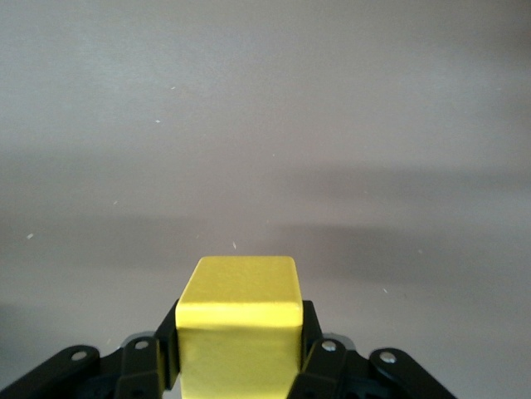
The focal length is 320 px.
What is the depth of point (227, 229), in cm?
32.8
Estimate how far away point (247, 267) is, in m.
0.155
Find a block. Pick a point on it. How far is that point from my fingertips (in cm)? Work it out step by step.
Where the fingertips would meet: pixel (246, 317), depth ≈ 16.4 cm
Block: pixel (238, 311), depth ≈ 12.0 cm
Ahead = object depth − fingertip depth = 12.0 − 16.4 = -4.4 cm
Right of the fingertips ≈ 0.0 cm
Down from the fingertips ≈ -1.8 cm
Distance = √(ahead² + right² + down²) = √((-4.4)² + 0.0² + (-1.8)²) = 4.8 cm
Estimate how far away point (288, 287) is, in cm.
13.5
